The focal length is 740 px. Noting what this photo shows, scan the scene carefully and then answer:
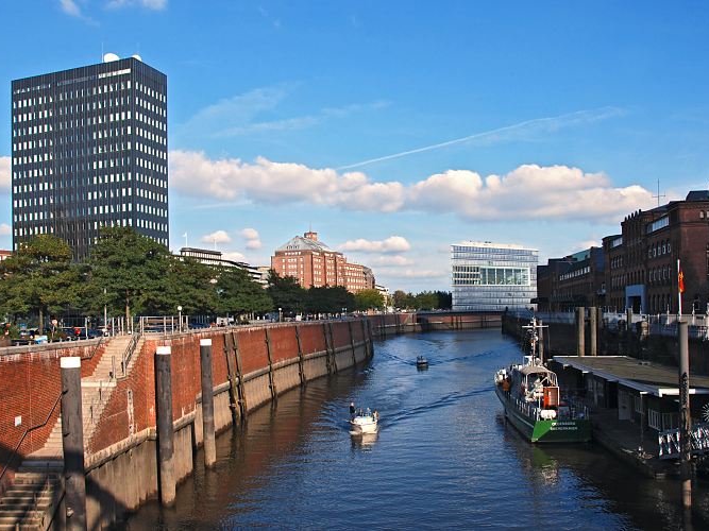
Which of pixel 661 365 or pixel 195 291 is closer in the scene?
pixel 661 365

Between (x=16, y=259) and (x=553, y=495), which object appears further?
(x=16, y=259)

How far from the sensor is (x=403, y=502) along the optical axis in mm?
37294

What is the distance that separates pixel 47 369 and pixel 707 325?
40405mm

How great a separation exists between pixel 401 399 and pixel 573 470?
107ft

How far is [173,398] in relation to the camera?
135 ft

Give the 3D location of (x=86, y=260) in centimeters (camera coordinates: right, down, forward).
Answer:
(-2352, -42, 6544)

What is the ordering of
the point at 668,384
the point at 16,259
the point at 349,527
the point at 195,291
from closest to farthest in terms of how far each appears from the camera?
the point at 349,527 < the point at 668,384 < the point at 16,259 < the point at 195,291

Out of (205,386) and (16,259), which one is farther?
(16,259)

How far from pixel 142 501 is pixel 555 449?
26.4m

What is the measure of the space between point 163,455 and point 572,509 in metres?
19.9

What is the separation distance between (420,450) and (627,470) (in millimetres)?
13969

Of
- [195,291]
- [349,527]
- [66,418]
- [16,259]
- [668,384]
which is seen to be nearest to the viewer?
[66,418]

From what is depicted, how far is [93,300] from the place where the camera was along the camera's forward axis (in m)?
60.2

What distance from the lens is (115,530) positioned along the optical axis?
31032 millimetres

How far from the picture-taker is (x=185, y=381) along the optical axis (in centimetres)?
4433

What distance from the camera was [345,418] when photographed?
2492 inches

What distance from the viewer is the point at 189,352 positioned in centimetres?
4652

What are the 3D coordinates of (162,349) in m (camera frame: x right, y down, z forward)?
(-9.47, 4.16, 36.64)

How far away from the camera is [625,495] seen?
36.5 m

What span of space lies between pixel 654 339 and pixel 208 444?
37.6m

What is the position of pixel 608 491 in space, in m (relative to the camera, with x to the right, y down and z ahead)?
(12.91, 11.48, 37.65)

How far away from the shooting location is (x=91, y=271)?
64494 mm
